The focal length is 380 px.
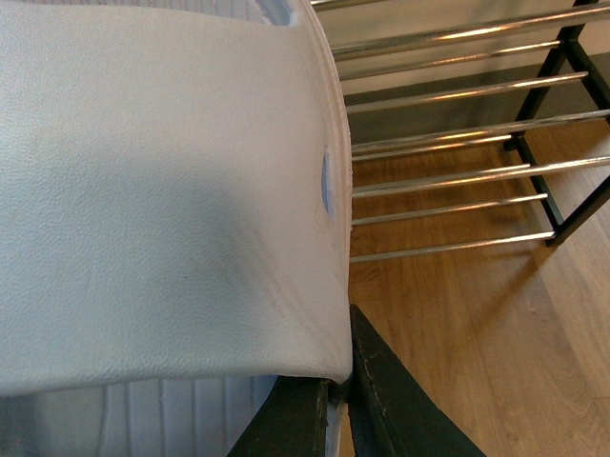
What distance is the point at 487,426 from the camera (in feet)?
1.418

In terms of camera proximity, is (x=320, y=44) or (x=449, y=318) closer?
(x=320, y=44)

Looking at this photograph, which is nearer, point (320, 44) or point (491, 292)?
point (320, 44)

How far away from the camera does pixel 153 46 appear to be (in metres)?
0.071

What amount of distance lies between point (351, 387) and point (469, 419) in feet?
1.465

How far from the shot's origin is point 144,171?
0.063 meters

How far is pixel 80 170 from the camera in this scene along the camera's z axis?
0.061 metres

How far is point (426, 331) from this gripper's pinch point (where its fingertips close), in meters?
0.435

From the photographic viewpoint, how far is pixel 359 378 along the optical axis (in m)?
0.071

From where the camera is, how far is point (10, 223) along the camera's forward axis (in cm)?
5.8

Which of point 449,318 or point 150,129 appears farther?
point 449,318

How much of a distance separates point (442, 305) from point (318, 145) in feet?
1.572

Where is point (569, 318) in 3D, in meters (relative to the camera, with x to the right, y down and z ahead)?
(0.338, 0.110, 0.481)

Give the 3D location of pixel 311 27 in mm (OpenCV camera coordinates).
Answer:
(1, -51, 93)

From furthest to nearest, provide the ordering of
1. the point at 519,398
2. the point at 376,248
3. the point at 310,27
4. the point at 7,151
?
the point at 376,248 → the point at 519,398 → the point at 310,27 → the point at 7,151

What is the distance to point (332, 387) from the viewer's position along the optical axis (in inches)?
2.71

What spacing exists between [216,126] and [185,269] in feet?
0.086

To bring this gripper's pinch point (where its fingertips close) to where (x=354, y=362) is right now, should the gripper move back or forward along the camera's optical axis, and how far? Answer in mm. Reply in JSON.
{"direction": "back", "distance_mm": 27}

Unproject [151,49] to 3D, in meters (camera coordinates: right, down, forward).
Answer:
(-0.029, -0.034, 0.071)

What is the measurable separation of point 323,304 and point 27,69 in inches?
2.61

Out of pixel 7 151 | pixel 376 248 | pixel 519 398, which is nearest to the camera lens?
pixel 7 151

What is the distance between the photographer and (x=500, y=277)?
0.518 metres

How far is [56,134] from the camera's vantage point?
6.1 centimetres

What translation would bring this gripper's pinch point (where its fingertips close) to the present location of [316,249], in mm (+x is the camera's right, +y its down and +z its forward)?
(-6, -19, -26)

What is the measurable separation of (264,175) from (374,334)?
41mm

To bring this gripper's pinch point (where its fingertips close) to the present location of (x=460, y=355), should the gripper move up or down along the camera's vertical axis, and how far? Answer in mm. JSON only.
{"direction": "down", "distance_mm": 132}
